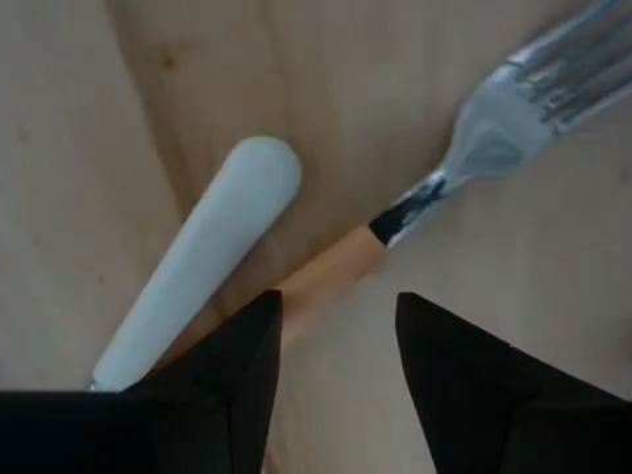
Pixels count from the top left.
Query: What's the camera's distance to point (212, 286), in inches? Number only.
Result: 4.4
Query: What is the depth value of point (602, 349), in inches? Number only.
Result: 5.4
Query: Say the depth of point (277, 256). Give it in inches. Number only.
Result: 4.6
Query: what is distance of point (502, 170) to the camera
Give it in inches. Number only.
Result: 4.3
